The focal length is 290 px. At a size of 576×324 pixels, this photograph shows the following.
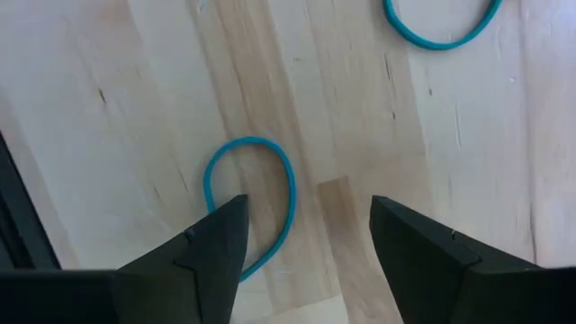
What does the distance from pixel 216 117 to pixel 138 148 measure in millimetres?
23

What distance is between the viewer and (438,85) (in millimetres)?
88

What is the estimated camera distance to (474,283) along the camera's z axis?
0.188 feet

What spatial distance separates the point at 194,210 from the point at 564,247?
0.126 meters

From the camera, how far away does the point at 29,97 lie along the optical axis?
75 mm

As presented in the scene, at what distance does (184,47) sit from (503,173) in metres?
0.103

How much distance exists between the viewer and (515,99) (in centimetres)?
9.1

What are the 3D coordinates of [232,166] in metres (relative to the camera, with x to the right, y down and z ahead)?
(-0.016, 0.002, 0.086)

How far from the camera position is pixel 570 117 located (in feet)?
0.309

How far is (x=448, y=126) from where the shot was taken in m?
0.088

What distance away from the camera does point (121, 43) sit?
0.249ft

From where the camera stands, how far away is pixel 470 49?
0.289 feet

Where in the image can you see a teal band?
(256, 202)

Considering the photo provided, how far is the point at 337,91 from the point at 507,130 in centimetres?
5.6

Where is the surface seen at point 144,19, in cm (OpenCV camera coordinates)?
(-3.7, -3.7, 7.6)
